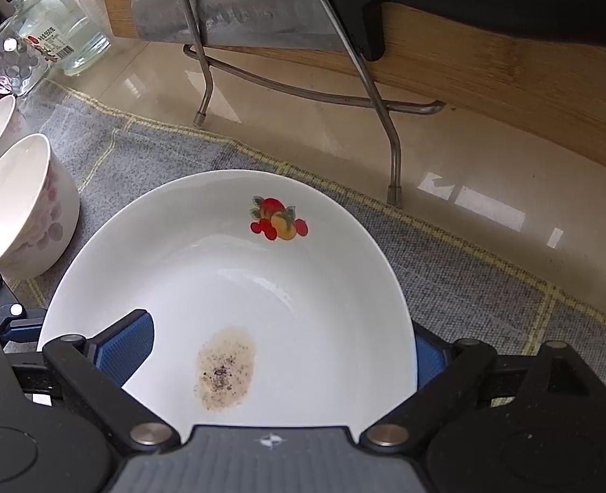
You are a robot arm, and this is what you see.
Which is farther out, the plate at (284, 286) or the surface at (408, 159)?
The surface at (408, 159)

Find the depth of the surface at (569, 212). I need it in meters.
0.154 meters

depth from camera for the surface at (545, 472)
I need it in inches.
1.8 inches

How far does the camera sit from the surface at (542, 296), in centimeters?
14.3 centimeters

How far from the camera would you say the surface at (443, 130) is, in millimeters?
192 millimeters

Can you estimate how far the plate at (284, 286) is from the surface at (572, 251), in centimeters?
12.7 centimeters

